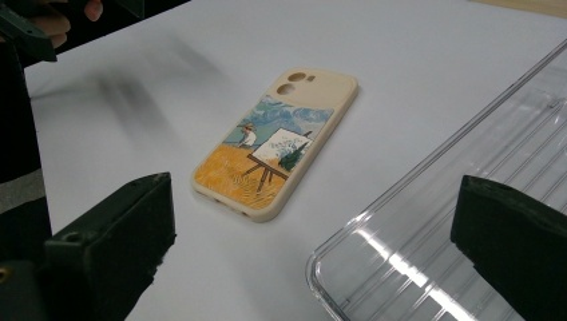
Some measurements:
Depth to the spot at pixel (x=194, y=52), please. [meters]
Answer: The spot at pixel (x=194, y=52) sits about 0.405 m away.
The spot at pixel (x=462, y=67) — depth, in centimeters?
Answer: Roughly 27.7 cm.
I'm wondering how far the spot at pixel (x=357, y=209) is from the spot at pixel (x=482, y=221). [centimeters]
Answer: It's about 12.7 cm.
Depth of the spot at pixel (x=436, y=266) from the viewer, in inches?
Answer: 6.5 in.
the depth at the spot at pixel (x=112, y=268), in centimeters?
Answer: Maybe 6.2 cm.
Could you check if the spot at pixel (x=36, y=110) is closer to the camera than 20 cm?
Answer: No.
